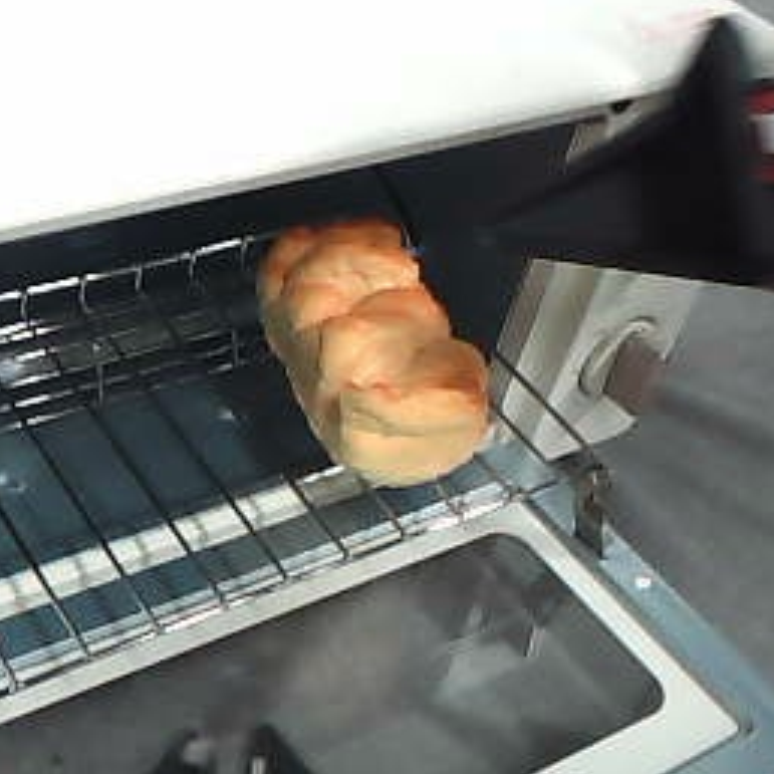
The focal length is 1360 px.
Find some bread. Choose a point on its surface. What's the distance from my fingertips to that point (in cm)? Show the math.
Where the fingertips would meet: pixel (241, 770), depth ≈ 12.3 cm
Bread: pixel (393, 393), depth ≈ 43.8 cm
Forward = object depth − fingertip depth = 43.8 − 12.3 = 31.5 cm
Right of the fingertips ≈ 5.1 cm
Down from the fingertips ≈ -4.5 cm
Straight-line distance = √(forward² + right² + down²) = √(31.5² + 5.1² + (-4.5)²) = 32.2 cm
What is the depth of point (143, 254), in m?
0.596
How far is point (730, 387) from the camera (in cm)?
65.3
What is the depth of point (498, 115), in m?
0.392
